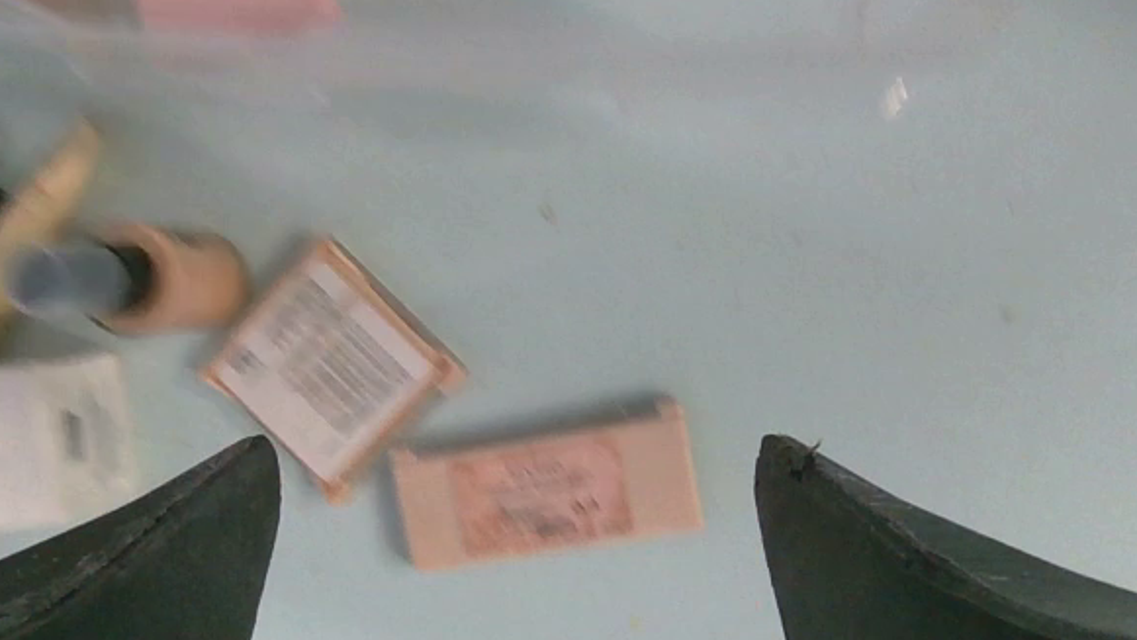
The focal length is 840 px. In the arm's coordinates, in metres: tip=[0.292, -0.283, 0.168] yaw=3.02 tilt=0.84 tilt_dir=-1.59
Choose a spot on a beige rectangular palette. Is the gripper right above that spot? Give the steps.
Beige rectangular palette: pixel (546, 484)
Going straight down, the gripper lands at: (567, 383)
Offset right in the image ≈ -0.007 m
Offset up in the image ≈ -0.034 m
Image right, in the arm's axes = (cos(yaw), sin(yaw)) = (cos(3.02), sin(3.02)) = (-0.993, 0.121)
Image up, in the arm's axes = (-sin(yaw), cos(yaw)) = (-0.121, -0.993)
Move = offset right × image right + offset up × image up = -0.007 × (-0.993, 0.121) + (-0.034) × (-0.121, -0.993) = (0.011, 0.033) m
New position = tip + move = (0.292, -0.283) + (0.011, 0.033) = (0.303, -0.250) m
Length of the move = √(0.011² + 0.033²) = 0.035 m
Lined up (within 0.02 m)? 0.035 ≥ 0.02, so no
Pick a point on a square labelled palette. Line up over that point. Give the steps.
Square labelled palette: pixel (327, 365)
Going straight down, the gripper lands at: (567, 383)
Offset right in the image ≈ -0.086 m
Offset up in the image ≈ 0.008 m
Image right, in the arm's axes = (cos(yaw), sin(yaw)) = (cos(3.02), sin(3.02)) = (-0.993, 0.121)
Image up, in the arm's axes = (-sin(yaw), cos(yaw)) = (-0.121, -0.993)
Move = offset right × image right + offset up × image up = -0.086 × (-0.993, 0.121) + 0.008 × (-0.121, -0.993) = (0.084, -0.018) m
New position = tip + move = (0.292, -0.283) + (0.084, -0.018) = (0.376, -0.301) m
Length of the move = √(0.084² + (-0.018)²) = 0.086 m
Lined up already (within 0.02 m)? 0.086 ≥ 0.02, so no
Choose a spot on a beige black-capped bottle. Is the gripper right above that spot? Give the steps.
Beige black-capped bottle: pixel (161, 274)
Going straight down, the gripper lands at: (567, 383)
Offset right in the image ≈ -0.124 m
Offset up in the image ≈ 0.038 m
Image right, in the arm's axes = (cos(yaw), sin(yaw)) = (cos(3.02), sin(3.02)) = (-0.993, 0.121)
Image up, in the arm's axes = (-sin(yaw), cos(yaw)) = (-0.121, -0.993)
Move = offset right × image right + offset up × image up = -0.124 × (-0.993, 0.121) + 0.038 × (-0.121, -0.993) = (0.119, -0.053) m
New position = tip + move = (0.292, -0.283) + (0.119, -0.053) = (0.411, -0.336) m
Length of the move = √(0.119² + (-0.053)²) = 0.130 m
Lined up (within 0.02 m)? 0.130 ≥ 0.02, so no
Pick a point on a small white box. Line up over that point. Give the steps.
Small white box: pixel (4, 443)
Going straight down, the gripper lands at: (567, 383)
Offset right in the image ≈ -0.184 m
Offset up in the image ≈ -0.016 m
Image right, in the arm's axes = (cos(yaw), sin(yaw)) = (cos(3.02), sin(3.02)) = (-0.993, 0.121)
Image up, in the arm's axes = (-sin(yaw), cos(yaw)) = (-0.121, -0.993)
Move = offset right × image right + offset up × image up = -0.184 × (-0.993, 0.121) + (-0.016) × (-0.121, -0.993) = (0.185, -0.006) m
New position = tip + move = (0.292, -0.283) + (0.185, -0.006) = (0.477, -0.289) m
Length of the move = √(0.185² + (-0.006)²) = 0.185 m
Lined up already (within 0.02 m)? 0.185 ≥ 0.02, so no
